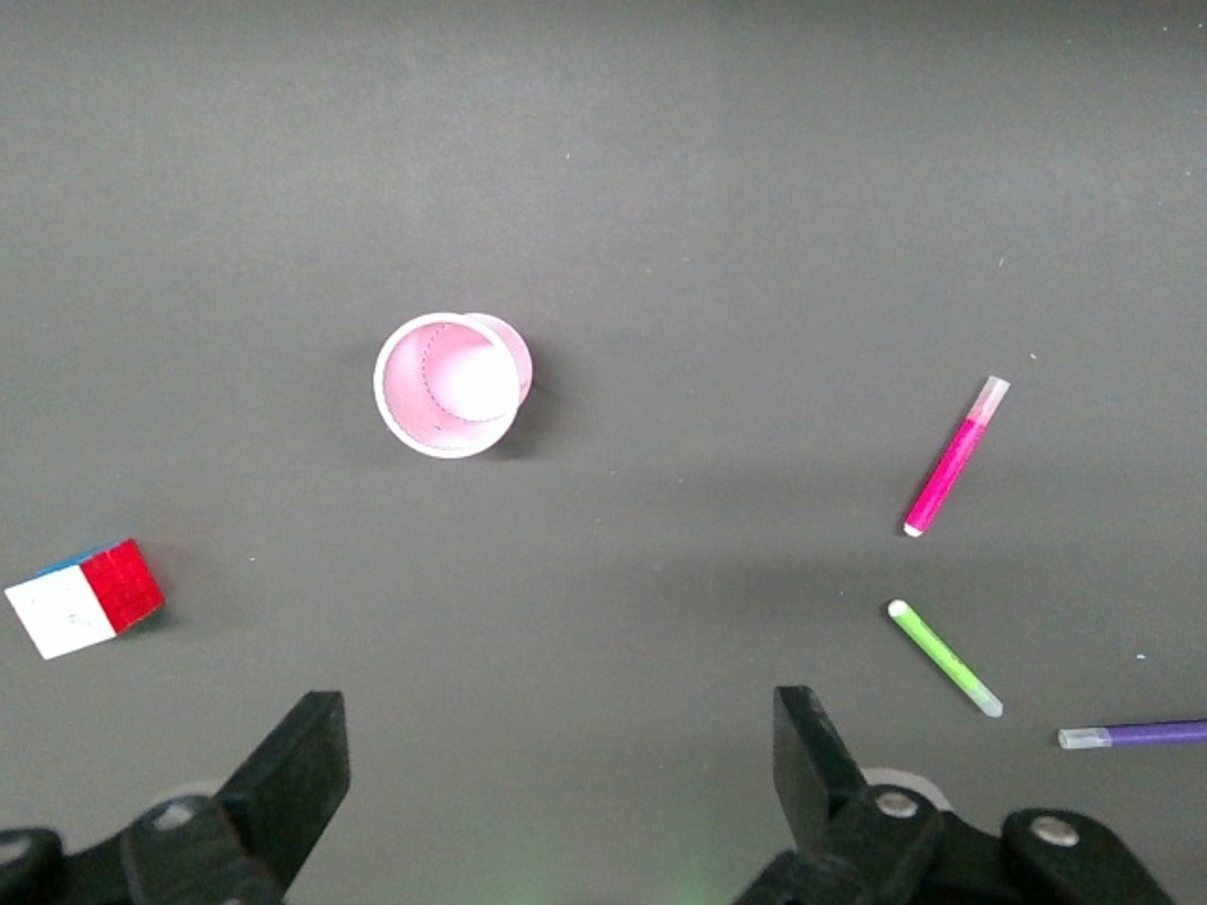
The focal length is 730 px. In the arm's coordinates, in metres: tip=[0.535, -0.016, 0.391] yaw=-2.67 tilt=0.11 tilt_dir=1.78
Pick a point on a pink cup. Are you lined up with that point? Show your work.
Pink cup: pixel (451, 385)
Going straight down, the gripper lands at: (611, 439)
Error right in the picture: about -0.117 m
Error up in the picture: about 0.044 m
Picture right, in the arm's axes = (cos(yaw), sin(yaw)) = (cos(-2.67), sin(-2.67)) = (-0.891, -0.454)
Picture up, in the arm's axes = (-sin(yaw), cos(yaw)) = (0.454, -0.891)
Move = error right * picture right + error up * picture up = -0.117 * (-0.891, -0.454) + 0.044 * (0.454, -0.891) = (0.124, 0.014) m
New position = tip + move = (0.535, -0.016) + (0.124, 0.014) = (0.659, -0.002) m
Distance to move = sqrt(0.124^2 + 0.014^2) = 0.125 m
Lined up (within 0.02 m)? 0.125 >= 0.02, so no
